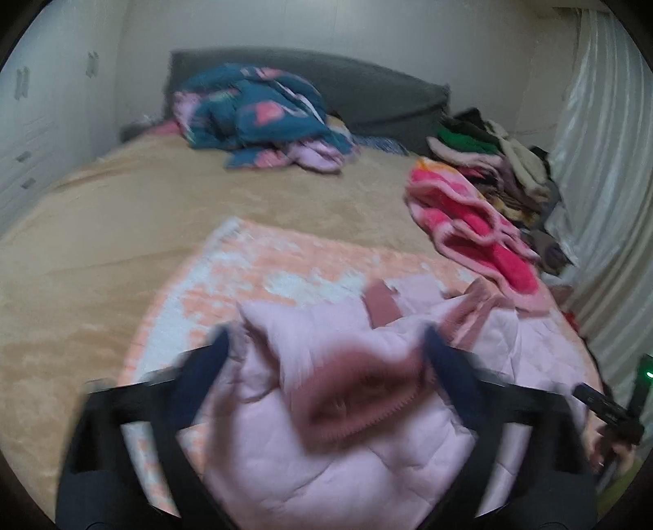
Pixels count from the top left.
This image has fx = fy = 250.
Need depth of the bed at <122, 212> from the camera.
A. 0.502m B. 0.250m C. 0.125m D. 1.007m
A
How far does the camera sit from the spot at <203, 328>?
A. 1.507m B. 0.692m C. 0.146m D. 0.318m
D
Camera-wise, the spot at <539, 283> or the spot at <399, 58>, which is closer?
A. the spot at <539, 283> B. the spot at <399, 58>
A
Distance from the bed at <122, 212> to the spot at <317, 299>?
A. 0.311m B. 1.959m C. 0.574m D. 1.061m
C
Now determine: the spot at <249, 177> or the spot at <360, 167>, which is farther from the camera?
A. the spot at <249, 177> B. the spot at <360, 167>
B
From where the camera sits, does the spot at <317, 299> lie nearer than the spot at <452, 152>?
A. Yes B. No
A
